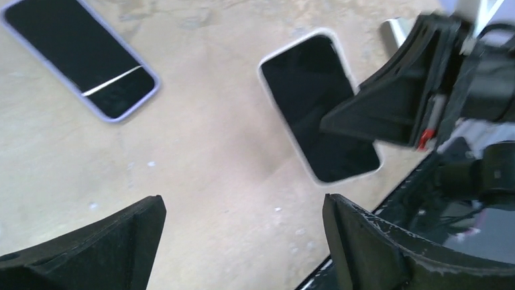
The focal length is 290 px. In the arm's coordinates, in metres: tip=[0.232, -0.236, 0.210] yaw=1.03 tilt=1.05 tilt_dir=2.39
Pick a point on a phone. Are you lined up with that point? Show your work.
Phone: at (53, 21)
Going straight down, the gripper lands at: (190, 202)
Error right in the picture ≈ -0.152 m
Error up in the picture ≈ 0.181 m
Picture right, in the arm's axes = (cos(yaw), sin(yaw)) = (cos(1.03), sin(1.03)) = (0.515, 0.857)
Picture up, in the arm's axes = (-sin(yaw), cos(yaw)) = (-0.857, 0.515)
Move = error right × picture right + error up × picture up = -0.152 × (0.515, 0.857) + 0.181 × (-0.857, 0.515) = (-0.233, -0.037) m
Goal = tip + move = (0.232, -0.236) + (-0.233, -0.037) = (-0.001, -0.273) m
Distance to move = √((-0.233)² + (-0.037)²) = 0.236 m
Lined up (within 0.02 m)? 0.236 ≥ 0.02, so no
